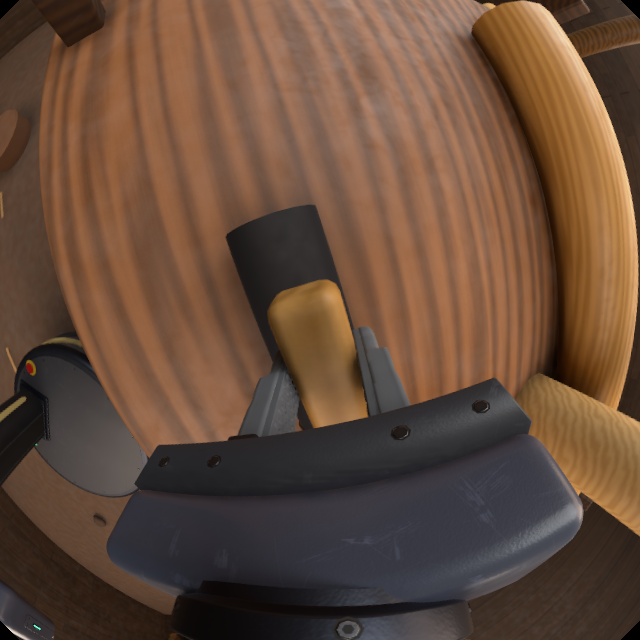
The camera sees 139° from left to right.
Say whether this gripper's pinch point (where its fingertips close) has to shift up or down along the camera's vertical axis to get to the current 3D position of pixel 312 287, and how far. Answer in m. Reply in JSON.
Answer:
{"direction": "up", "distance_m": 0.033}

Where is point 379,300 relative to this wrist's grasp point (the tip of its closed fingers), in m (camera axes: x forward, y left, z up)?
(0.109, -0.056, 0.039)

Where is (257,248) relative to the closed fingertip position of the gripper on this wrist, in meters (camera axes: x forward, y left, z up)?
(0.005, 0.044, 0.064)

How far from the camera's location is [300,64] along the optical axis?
18.8 centimetres

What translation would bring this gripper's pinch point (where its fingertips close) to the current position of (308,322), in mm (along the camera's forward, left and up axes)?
(-42, 9, 18)

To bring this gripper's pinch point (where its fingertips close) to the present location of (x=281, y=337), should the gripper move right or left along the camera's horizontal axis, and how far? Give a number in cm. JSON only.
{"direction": "left", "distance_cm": 2.1}

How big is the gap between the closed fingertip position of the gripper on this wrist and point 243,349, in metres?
0.113

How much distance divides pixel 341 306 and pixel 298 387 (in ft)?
0.151

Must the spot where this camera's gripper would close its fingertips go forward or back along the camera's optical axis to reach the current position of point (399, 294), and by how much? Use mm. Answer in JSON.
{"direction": "forward", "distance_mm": 113}

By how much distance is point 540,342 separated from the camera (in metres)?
0.372

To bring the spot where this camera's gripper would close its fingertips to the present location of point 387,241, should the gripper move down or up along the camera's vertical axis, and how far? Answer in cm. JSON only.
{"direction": "up", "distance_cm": 9.8}

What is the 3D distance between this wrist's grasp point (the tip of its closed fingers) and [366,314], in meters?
0.119

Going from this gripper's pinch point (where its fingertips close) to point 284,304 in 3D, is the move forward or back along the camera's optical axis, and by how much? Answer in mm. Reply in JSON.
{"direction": "back", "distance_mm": 41}

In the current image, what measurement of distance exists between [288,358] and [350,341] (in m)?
0.030

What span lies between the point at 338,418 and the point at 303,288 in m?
0.070

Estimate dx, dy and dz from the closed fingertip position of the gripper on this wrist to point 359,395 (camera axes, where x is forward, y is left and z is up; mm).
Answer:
(-27, -16, -19)

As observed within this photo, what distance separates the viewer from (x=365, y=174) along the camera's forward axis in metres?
0.233

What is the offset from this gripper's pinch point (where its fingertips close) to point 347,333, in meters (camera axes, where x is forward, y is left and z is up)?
(-0.036, -0.008, 0.013)

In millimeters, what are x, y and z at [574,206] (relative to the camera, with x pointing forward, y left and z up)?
(244, -392, 175)

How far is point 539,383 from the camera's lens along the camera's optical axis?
0.360 meters
